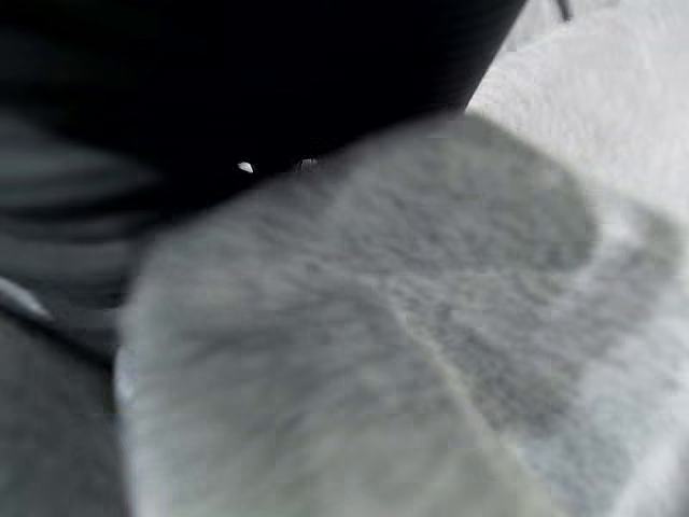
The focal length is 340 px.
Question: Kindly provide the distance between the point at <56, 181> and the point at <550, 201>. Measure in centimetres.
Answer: I'd say 8.5 centimetres.

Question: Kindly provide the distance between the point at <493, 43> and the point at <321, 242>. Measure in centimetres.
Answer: I'd say 5.5 centimetres.

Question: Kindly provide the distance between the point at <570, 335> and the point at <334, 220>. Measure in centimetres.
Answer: I'd say 4.3 centimetres.

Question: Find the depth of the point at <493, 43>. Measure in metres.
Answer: About 0.070 metres.

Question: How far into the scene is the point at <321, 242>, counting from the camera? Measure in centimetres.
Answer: It's 6.0 centimetres away.

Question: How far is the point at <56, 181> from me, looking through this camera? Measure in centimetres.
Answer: Depth: 5.3 centimetres.

